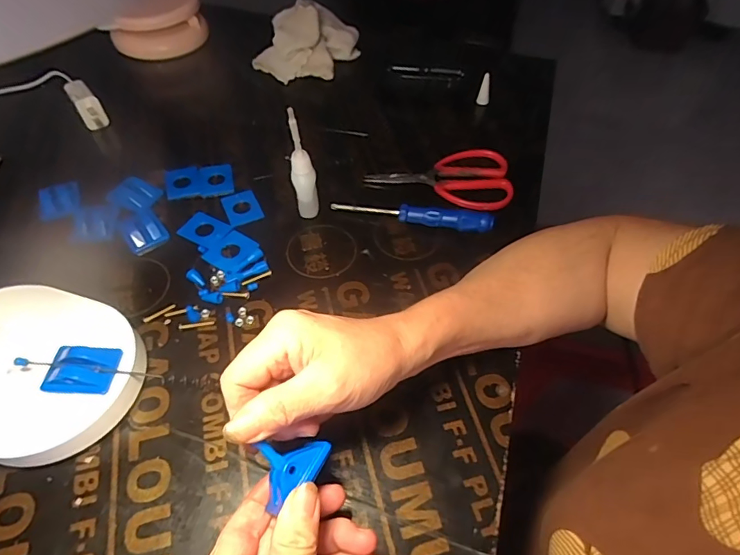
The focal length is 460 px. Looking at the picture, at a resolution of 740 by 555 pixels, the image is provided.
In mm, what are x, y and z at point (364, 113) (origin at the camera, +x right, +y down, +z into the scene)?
(-5, -186, 530)

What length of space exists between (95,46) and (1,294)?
14.60 inches

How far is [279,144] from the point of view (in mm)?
499

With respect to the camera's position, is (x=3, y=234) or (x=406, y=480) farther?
(x=3, y=234)

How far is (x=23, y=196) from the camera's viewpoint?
0.46 meters

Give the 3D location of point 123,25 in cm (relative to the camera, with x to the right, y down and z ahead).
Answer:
(-30.7, -31.5, 59.9)

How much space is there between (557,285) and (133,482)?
32.2cm

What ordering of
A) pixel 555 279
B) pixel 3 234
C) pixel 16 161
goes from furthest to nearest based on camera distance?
pixel 16 161, pixel 3 234, pixel 555 279

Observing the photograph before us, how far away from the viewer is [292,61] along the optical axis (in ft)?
1.91

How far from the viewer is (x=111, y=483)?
0.30 metres

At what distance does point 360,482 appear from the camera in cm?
30.1

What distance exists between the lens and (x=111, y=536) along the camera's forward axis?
284mm

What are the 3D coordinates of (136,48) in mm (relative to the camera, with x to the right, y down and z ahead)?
(-306, -301, 629)

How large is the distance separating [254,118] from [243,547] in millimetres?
436

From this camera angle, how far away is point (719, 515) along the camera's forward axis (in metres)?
0.20

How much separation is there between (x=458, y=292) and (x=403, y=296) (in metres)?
0.08

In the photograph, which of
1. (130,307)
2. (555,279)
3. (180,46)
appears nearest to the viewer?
(555,279)

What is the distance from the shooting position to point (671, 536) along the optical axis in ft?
0.72

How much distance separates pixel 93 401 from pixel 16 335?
0.09 meters

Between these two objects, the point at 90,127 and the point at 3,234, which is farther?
the point at 90,127

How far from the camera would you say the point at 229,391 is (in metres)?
0.26

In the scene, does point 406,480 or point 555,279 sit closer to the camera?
point 406,480

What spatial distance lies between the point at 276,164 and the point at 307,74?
170mm
